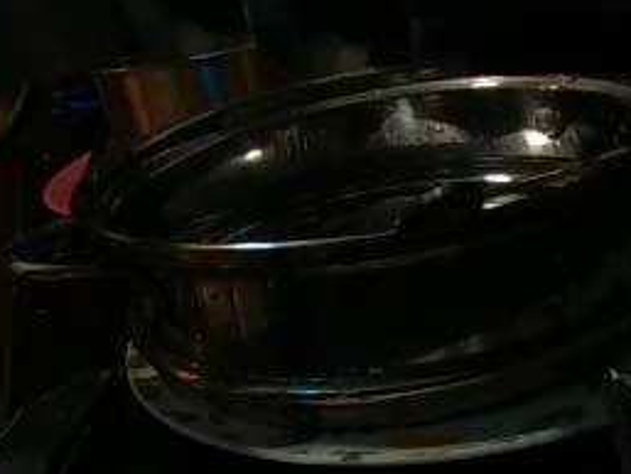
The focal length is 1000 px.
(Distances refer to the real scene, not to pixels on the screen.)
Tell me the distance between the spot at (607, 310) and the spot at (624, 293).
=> 0.8 cm.
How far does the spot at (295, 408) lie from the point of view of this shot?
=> 24.5 cm.
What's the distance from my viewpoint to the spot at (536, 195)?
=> 22.9 cm.
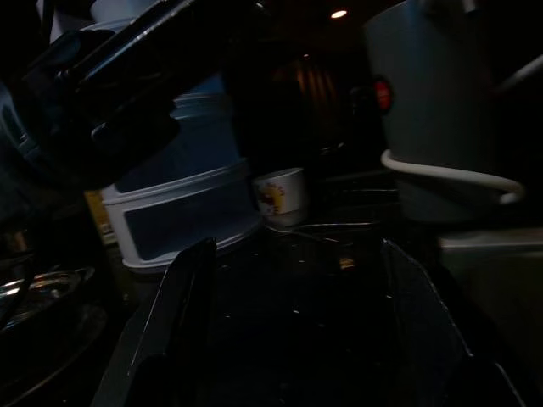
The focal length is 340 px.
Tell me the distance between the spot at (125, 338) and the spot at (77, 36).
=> 12.8 cm.
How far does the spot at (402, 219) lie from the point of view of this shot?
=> 44.7 cm.
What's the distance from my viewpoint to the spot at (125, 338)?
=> 6.8 cm.
